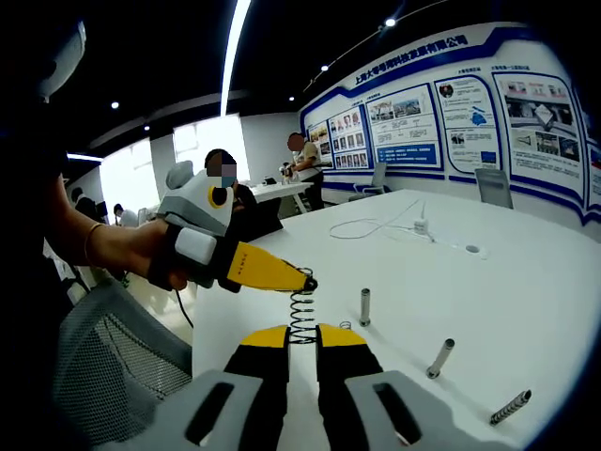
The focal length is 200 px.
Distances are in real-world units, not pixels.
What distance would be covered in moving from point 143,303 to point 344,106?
13.766ft

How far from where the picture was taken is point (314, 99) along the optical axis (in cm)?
361.6

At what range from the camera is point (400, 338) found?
206 millimetres

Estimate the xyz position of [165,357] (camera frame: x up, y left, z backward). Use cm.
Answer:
(-17.7, 19.7, -18.7)

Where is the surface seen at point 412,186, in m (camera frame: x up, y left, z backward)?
(0.614, -1.438, -2.290)

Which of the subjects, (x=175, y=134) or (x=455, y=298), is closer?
(x=455, y=298)

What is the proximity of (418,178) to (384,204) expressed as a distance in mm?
1778

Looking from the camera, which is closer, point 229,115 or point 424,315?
point 424,315

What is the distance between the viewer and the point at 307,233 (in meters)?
0.65

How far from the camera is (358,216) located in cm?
73.5

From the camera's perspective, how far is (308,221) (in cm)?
78.1

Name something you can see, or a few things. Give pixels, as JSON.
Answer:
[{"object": "spring", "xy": [301, 315]}]

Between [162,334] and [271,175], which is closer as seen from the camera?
[162,334]

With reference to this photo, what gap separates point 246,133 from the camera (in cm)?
417.9

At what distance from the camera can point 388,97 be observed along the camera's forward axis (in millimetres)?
2043

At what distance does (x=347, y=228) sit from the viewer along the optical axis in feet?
2.06

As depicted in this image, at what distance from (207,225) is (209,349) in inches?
7.43

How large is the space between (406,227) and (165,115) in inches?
177.66
